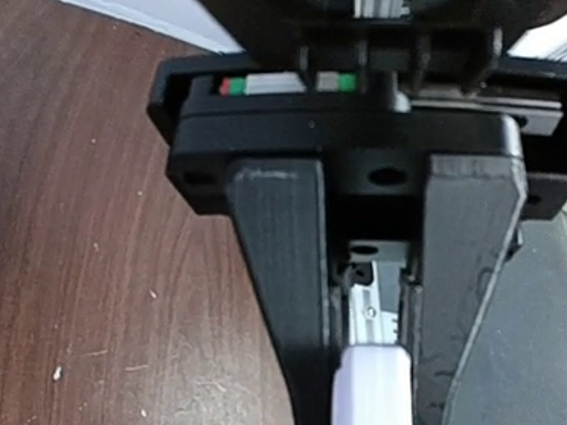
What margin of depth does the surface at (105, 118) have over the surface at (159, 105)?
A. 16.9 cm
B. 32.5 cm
B.

